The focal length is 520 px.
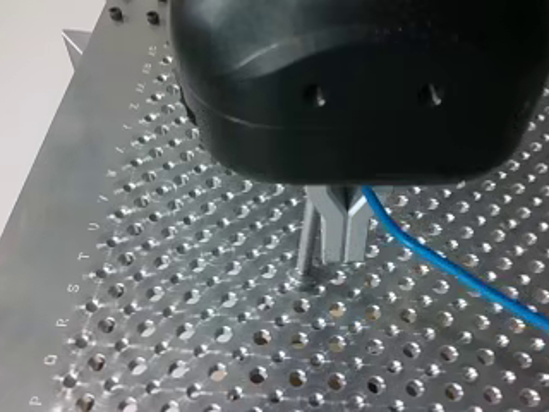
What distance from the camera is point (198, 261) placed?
11.91 inches

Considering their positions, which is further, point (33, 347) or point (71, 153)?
point (71, 153)

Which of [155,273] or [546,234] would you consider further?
[546,234]

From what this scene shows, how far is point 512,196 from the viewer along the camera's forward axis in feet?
1.105

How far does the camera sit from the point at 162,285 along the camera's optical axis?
291 millimetres

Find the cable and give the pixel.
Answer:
(486, 287)

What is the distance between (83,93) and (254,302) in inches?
7.88

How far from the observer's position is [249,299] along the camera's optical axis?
0.288m

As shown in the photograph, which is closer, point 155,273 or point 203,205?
point 155,273

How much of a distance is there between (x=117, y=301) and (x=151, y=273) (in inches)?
0.90

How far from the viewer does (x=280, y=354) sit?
10.69 inches

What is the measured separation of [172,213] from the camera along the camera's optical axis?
12.56 inches

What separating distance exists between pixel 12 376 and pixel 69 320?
0.036 meters

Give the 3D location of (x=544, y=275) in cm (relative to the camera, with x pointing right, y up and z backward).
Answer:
(16.1, -4.1, -30.3)

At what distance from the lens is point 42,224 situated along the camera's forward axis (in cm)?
31.2

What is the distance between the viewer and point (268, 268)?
30.2 centimetres

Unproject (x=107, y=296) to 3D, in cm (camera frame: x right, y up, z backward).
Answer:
(-9.0, -4.9, -28.7)

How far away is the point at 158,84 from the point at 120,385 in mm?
215
